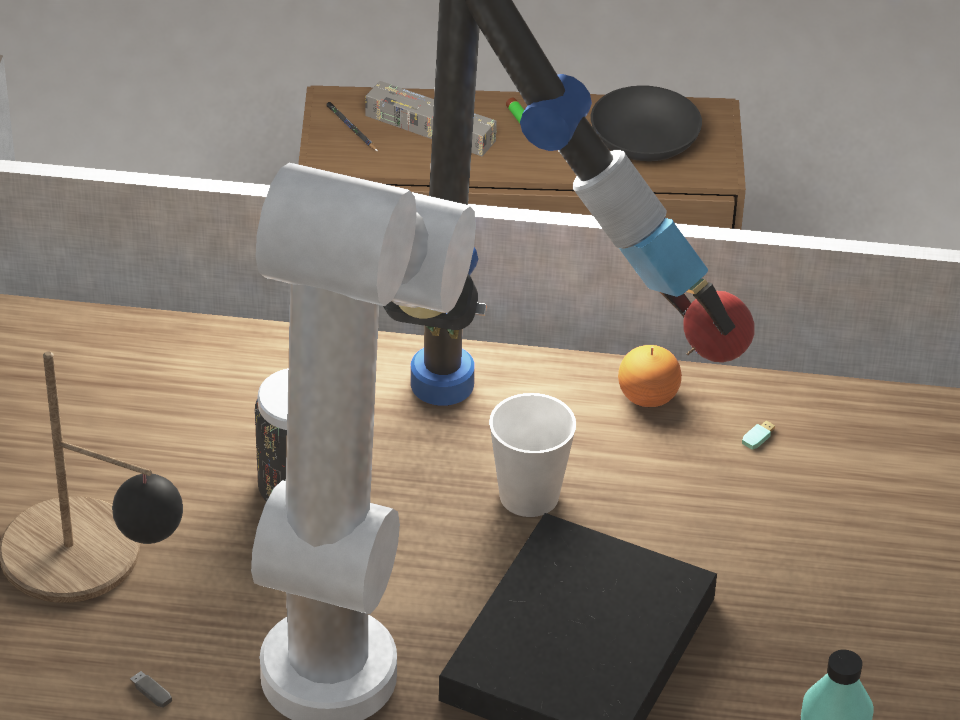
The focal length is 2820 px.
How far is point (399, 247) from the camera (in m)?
2.392
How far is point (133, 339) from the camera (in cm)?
307.5
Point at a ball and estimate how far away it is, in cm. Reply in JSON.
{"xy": [147, 508], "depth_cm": 263.4}
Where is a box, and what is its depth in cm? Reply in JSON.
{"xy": [578, 630], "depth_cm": 272.4}
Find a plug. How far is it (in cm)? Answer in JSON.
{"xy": [758, 435], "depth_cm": 297.4}
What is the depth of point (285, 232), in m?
2.356
